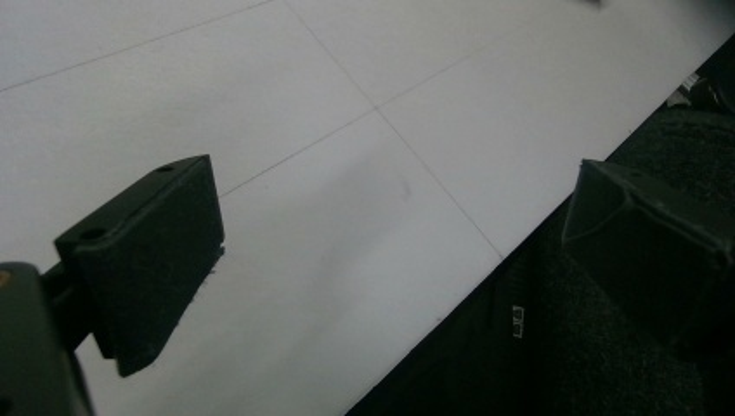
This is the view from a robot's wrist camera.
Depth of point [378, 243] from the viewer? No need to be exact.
18 cm.
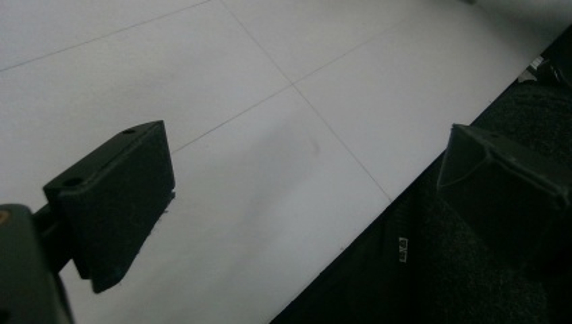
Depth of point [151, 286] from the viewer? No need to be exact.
14 cm.
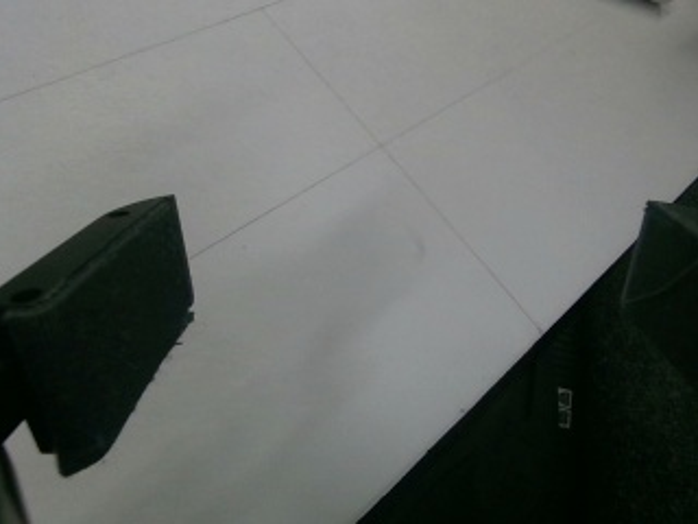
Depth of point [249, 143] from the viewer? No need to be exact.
20 cm.
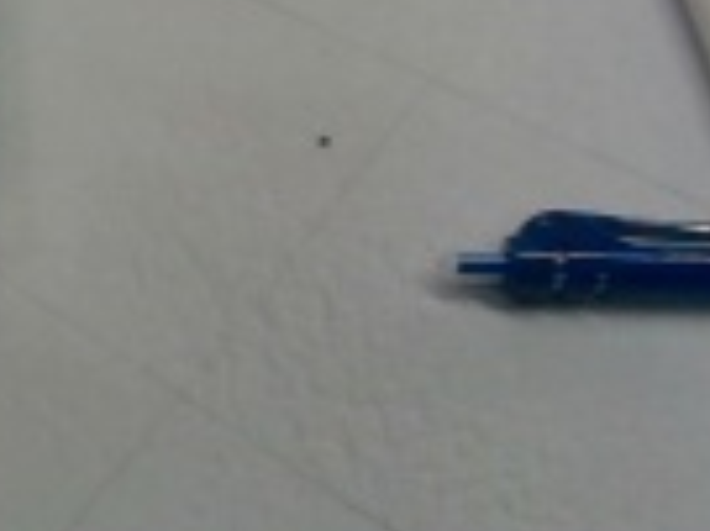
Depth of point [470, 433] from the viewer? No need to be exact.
21 cm.
